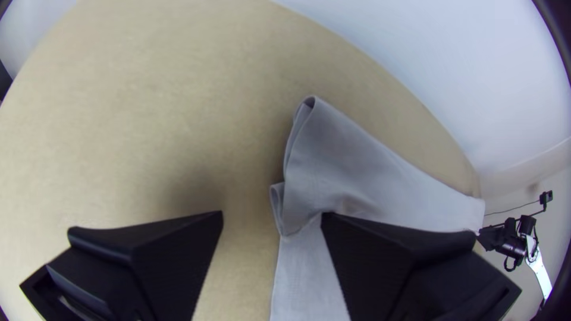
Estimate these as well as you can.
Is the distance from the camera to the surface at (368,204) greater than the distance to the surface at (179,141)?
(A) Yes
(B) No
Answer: (A)
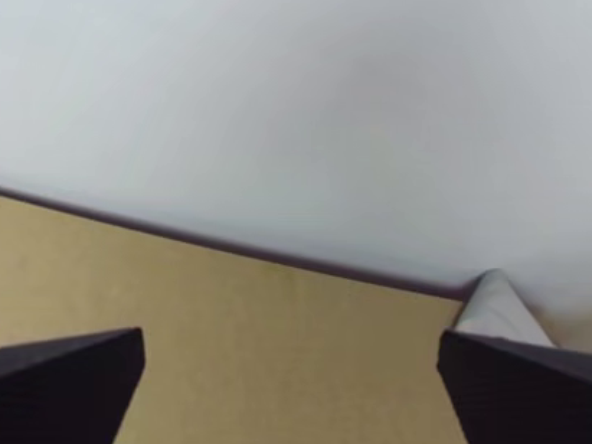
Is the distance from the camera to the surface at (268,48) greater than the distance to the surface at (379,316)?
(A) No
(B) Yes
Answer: (A)
